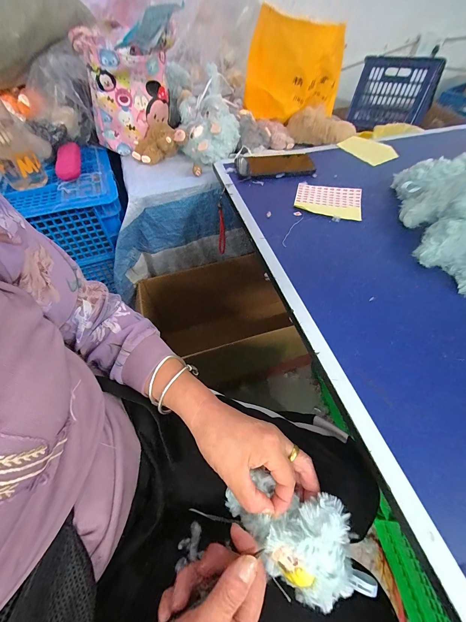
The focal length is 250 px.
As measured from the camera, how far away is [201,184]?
579 millimetres

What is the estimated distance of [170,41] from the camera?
1.796 ft

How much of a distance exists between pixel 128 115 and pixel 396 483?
31.70 inches

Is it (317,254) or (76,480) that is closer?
(76,480)

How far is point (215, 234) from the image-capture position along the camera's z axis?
26.79 inches

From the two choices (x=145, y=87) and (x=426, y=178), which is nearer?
(x=426, y=178)

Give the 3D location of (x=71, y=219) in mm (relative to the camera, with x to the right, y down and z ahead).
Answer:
(-352, -199, 551)

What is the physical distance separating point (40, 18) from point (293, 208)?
69.3 centimetres

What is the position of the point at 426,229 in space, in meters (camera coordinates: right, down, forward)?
(0.296, -0.125, 0.387)

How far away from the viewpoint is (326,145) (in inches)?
24.14

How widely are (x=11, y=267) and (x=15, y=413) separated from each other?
109mm

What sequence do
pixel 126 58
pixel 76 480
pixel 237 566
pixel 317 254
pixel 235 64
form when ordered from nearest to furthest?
pixel 237 566 < pixel 76 480 < pixel 317 254 < pixel 126 58 < pixel 235 64

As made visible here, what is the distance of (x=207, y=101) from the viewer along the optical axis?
62.3 centimetres

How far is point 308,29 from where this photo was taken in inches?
17.92

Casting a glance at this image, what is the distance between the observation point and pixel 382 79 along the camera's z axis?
122.8 centimetres

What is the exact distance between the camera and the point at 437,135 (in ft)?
2.102

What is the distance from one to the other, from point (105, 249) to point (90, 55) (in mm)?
380

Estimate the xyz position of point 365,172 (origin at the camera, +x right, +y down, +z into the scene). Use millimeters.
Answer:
(297, -309, 568)

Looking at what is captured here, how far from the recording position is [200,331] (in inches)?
36.71

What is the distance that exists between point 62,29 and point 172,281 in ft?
2.080

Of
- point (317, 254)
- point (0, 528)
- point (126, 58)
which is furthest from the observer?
point (126, 58)

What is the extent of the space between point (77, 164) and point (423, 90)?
164.5 centimetres

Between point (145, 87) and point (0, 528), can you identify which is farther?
point (145, 87)
